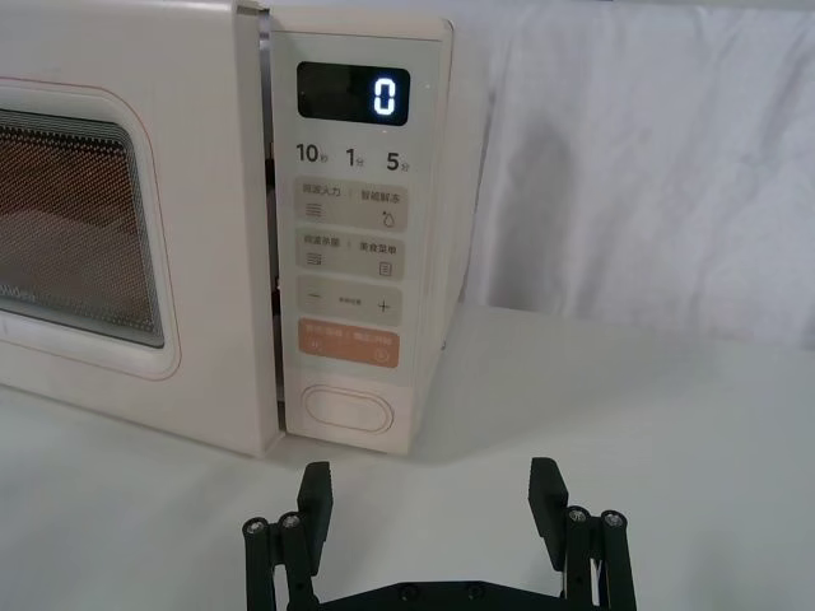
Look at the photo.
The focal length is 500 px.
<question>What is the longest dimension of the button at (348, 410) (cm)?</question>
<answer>5.7 cm</answer>
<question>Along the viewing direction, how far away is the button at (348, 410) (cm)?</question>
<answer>30.5 cm</answer>
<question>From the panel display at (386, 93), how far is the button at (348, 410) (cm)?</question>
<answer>18.0 cm</answer>
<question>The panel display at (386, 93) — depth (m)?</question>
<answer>0.223 m</answer>
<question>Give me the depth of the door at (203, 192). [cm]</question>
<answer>24.6 cm</answer>
